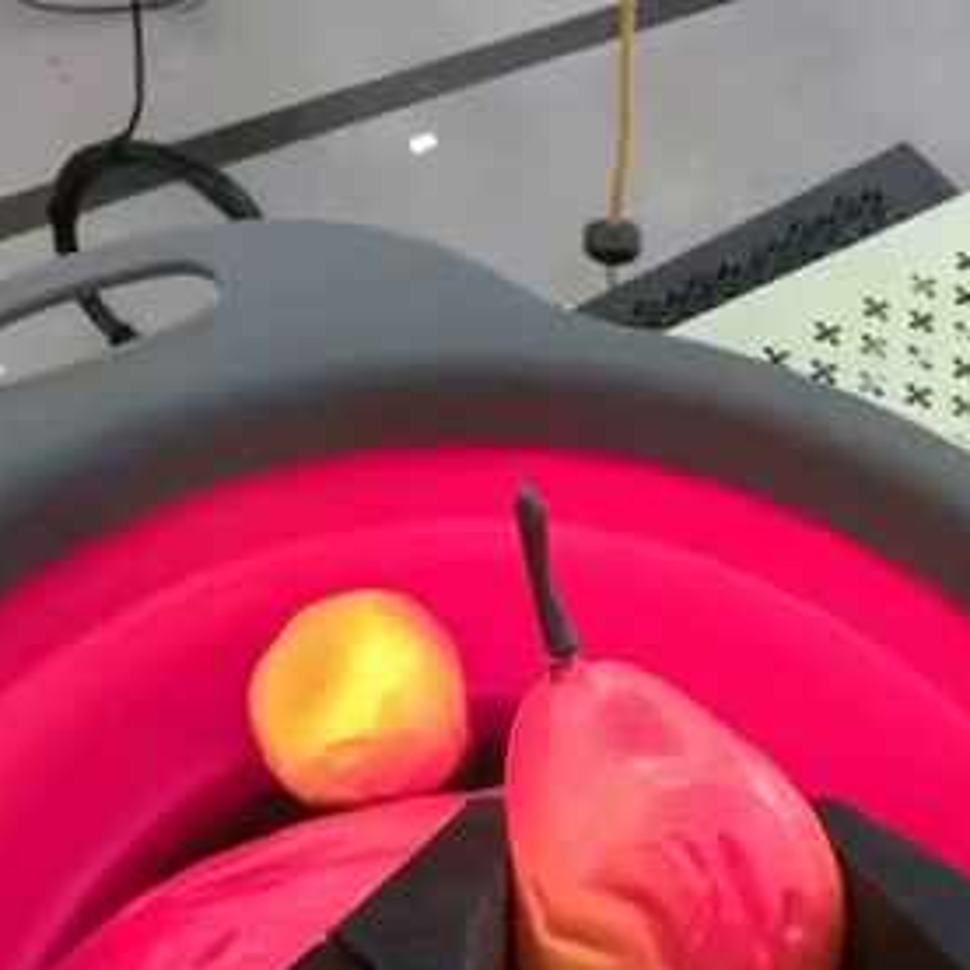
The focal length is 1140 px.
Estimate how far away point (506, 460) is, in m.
0.146
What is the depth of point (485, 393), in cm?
13.8
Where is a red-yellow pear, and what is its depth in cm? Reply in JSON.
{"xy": [653, 873], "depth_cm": 8.3}
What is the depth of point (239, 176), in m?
1.631
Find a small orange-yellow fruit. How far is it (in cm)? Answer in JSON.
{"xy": [362, 695], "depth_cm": 14.2}
